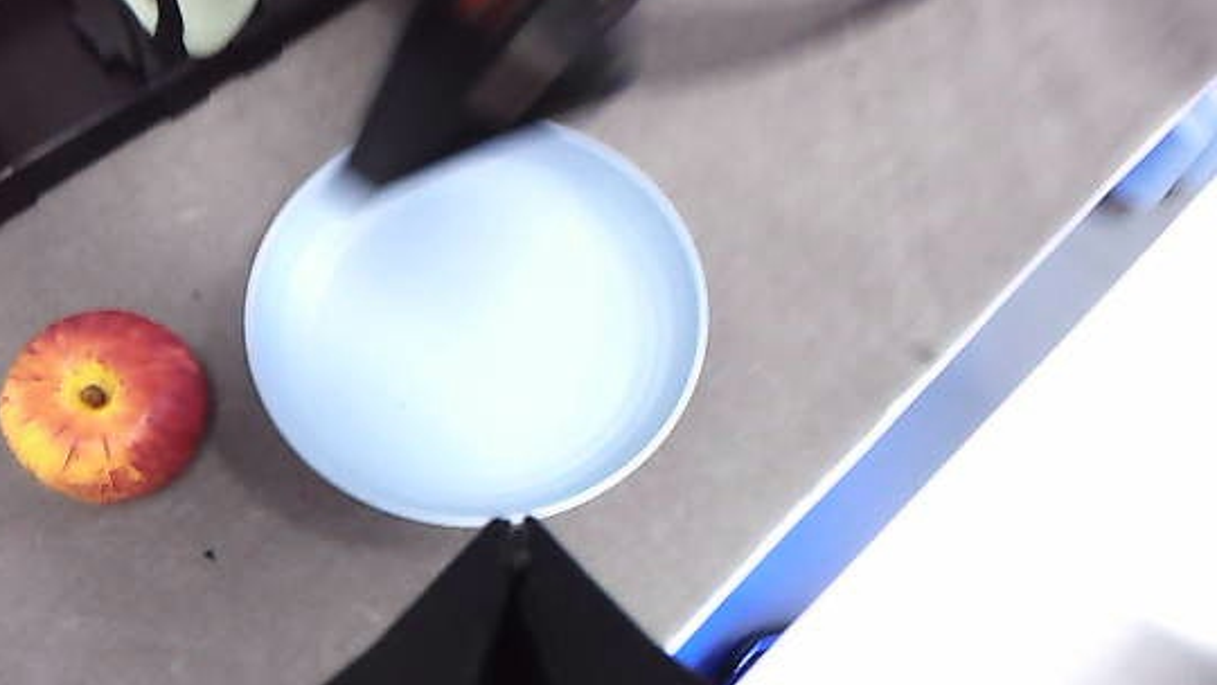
the plate located at (478, 332) depth (from camera) (centimeters): 45.1
the apple depth (centimeters): 38.1
the apple real width (centimeters): 7.3
